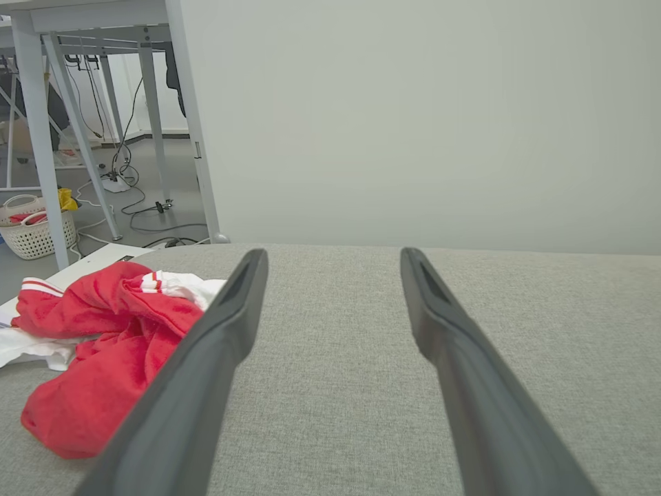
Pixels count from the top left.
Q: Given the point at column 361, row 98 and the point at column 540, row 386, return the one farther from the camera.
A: The point at column 361, row 98 sits farther back.
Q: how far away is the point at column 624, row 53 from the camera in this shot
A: I'd say 49.3 cm.
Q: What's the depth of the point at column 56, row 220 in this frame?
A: The point at column 56, row 220 sits about 93.6 cm away.
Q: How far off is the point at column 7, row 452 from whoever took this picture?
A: It's roughly 22.3 cm from the lens.
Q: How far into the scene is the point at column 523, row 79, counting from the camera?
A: 53.3 cm from the camera.
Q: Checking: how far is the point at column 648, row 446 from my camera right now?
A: Close to 22.1 cm.
